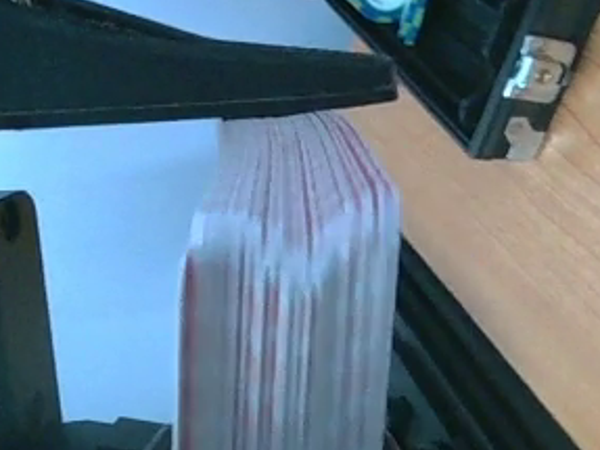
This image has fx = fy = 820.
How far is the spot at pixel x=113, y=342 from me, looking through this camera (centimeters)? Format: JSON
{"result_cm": 67.0}
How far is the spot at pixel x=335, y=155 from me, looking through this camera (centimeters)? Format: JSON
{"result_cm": 8.8}
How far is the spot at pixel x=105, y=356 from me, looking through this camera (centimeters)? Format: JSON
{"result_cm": 67.5}
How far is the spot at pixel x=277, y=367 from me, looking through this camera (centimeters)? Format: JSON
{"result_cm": 6.9}
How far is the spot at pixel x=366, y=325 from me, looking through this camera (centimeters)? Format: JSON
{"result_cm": 7.1}
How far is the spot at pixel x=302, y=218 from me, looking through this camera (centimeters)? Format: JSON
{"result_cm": 7.1}
